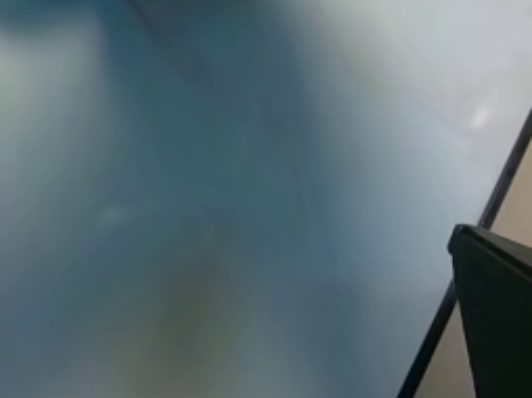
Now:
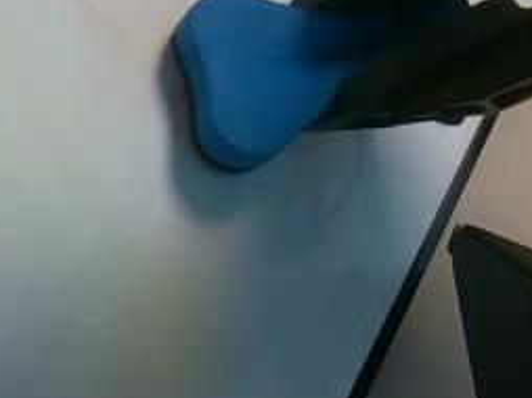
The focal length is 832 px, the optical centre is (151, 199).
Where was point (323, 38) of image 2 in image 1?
moved
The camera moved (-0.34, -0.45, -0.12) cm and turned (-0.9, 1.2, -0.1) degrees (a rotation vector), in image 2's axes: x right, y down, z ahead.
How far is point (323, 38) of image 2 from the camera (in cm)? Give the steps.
In image 1: it moved, so can't triangulate
Depth by eye ≈ 20.2 cm
